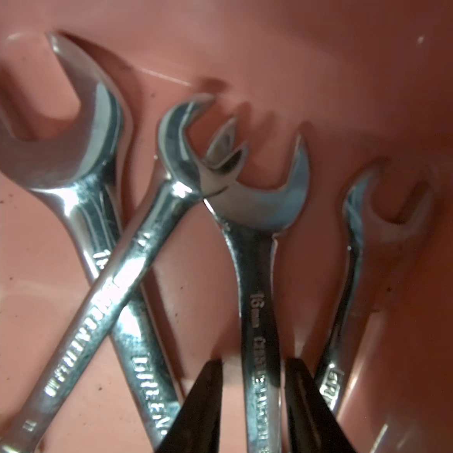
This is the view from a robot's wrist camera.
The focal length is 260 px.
[request] gripper-frame offset to the smaller wrench at pixel (253, 213)? Report lengths in cm. Positive means right and down and forward.
[reply] (0.0, -5.5, 1.3)
